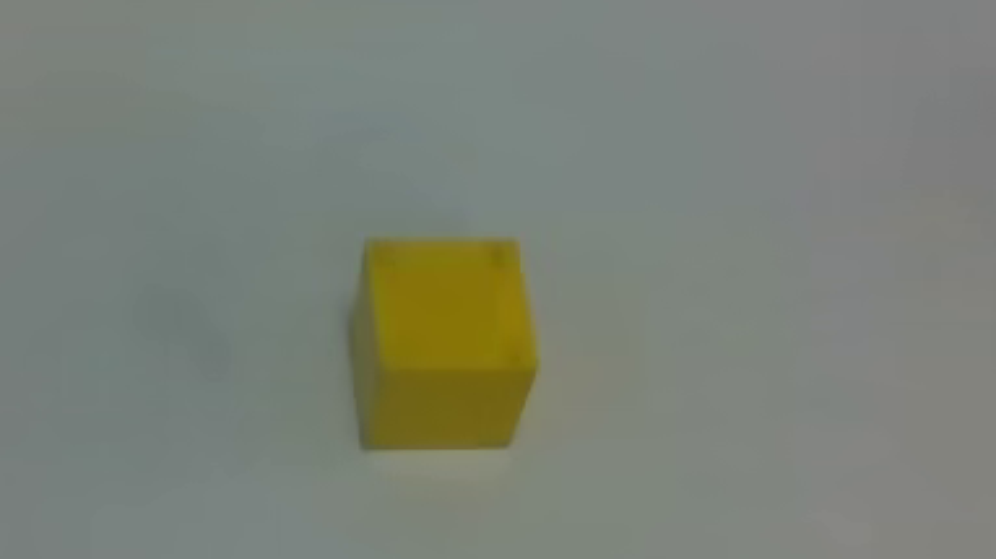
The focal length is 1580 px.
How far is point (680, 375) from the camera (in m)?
0.419
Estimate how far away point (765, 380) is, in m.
0.419
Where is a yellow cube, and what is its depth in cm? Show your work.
Pixel: (443, 315)
Opposite edges: (444, 240), (444, 448)
Apparent size = 448 - 240 = 208 px
Actual size: about 5.3 cm
Depth = focal length * actual size / apparent size = 1580 * 5.3 / 208 = 40.3 cm
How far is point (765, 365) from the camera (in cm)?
42.1
